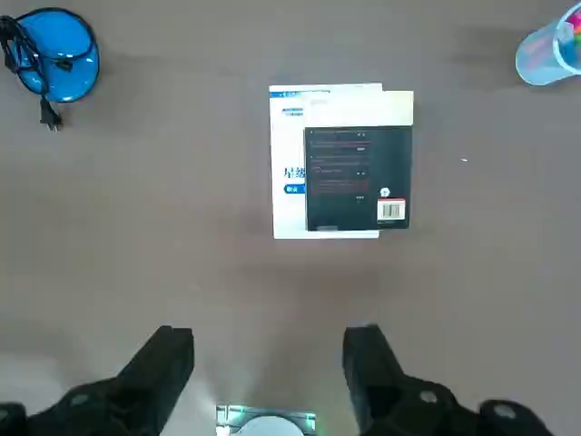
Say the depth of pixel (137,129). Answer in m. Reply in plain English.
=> Pixel (137,129) is at a depth of 0.598 m.
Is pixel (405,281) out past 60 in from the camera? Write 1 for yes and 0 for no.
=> 0
